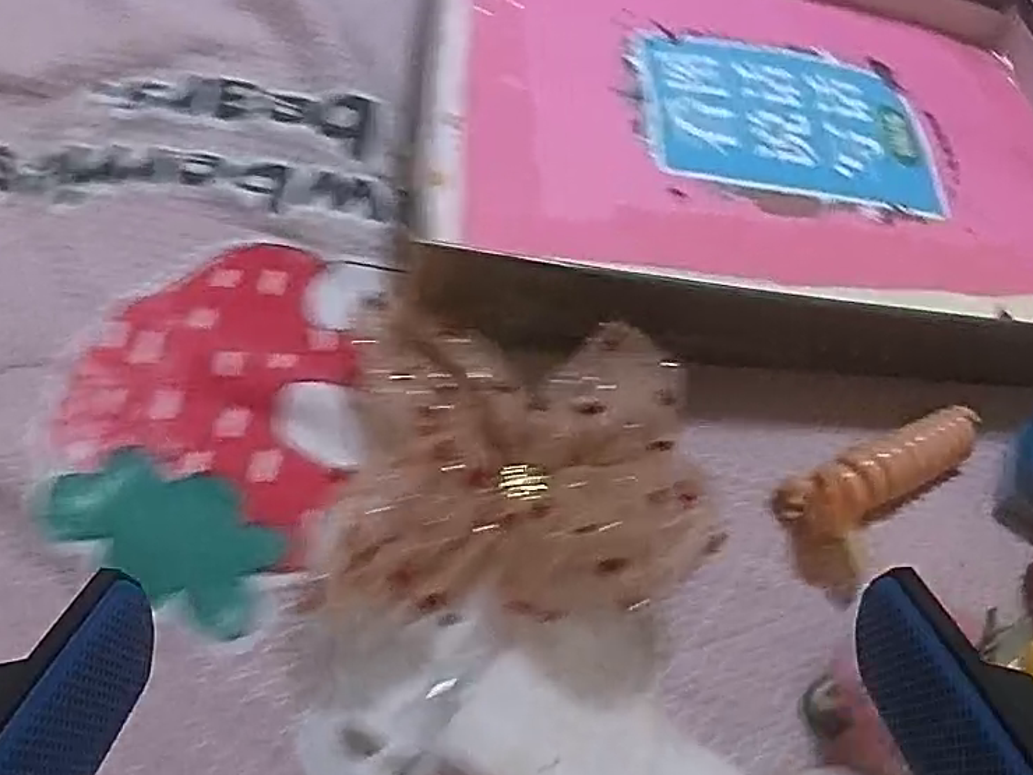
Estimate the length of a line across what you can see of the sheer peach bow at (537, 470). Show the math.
True size ~ 7.1 cm
Edges: (369, 459), (703, 482)
Size in the image = sqrt((703 - 369)**2 + (482 - 459)**2) = 335 px
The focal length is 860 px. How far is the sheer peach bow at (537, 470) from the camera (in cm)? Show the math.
Distance = focal length * true size / size in the image = 860 * 7.1 / 335 = 18.2 cm
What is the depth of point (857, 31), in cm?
36.4
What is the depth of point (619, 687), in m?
0.18
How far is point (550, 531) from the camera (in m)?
0.17
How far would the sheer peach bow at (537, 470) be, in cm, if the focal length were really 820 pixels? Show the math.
Distance = focal length * true size / size in the image = 820 * 7.1 / 335 = 17.4 cm
